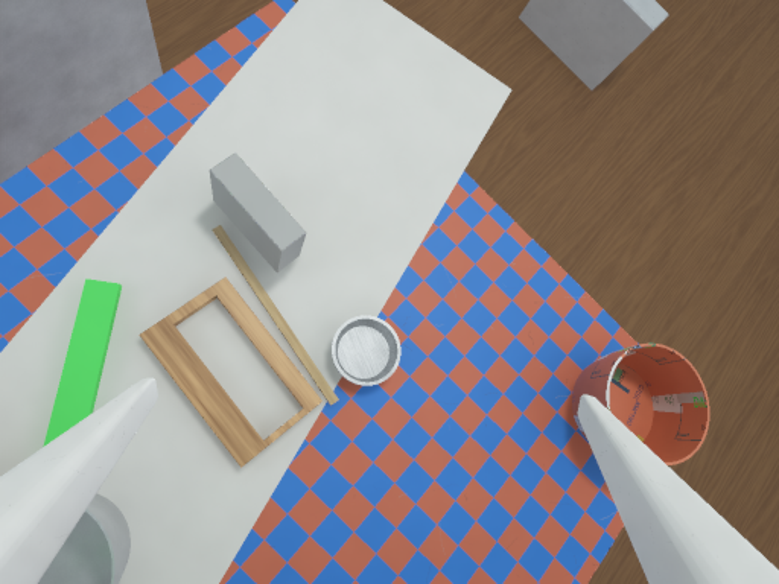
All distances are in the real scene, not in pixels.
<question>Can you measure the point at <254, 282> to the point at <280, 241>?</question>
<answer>around 6.4 cm</answer>
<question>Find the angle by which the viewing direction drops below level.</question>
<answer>around 70 degrees</answer>
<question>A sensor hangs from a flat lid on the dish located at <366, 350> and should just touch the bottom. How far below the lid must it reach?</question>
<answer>around 1.3 cm</answer>
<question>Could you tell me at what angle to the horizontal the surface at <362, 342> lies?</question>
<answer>around 0 degrees</answer>
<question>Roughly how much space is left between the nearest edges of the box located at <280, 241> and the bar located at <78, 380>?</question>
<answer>around 10.3 cm</answer>
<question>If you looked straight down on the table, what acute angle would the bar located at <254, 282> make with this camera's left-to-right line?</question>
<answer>around 54 degrees</answer>
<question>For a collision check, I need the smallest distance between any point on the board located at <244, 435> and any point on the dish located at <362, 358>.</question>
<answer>around 2.5 cm</answer>
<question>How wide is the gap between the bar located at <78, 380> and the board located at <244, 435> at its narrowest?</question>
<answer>around 2.2 cm</answer>
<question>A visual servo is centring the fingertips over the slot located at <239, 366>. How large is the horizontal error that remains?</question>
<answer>around 5.3 cm</answer>
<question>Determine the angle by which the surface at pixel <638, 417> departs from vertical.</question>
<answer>around 90 degrees</answer>
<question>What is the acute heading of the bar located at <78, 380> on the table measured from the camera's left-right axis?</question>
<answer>around 84 degrees</answer>
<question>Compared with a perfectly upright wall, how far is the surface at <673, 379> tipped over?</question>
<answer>around 5 degrees</answer>
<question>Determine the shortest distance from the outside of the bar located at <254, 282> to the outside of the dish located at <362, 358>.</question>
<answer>around 1.4 cm</answer>
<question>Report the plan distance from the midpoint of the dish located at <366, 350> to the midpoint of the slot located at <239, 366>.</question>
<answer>around 10.4 cm</answer>
